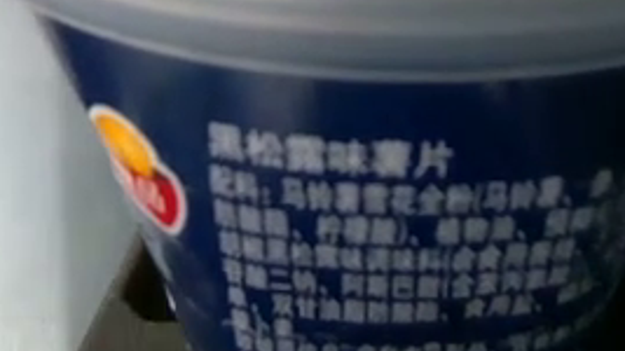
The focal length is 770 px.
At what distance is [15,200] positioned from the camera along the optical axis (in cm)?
28.7

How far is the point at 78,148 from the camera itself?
30.1 cm

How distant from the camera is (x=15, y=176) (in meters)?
0.29

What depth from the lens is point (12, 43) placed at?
0.34 meters

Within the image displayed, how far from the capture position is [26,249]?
272 mm
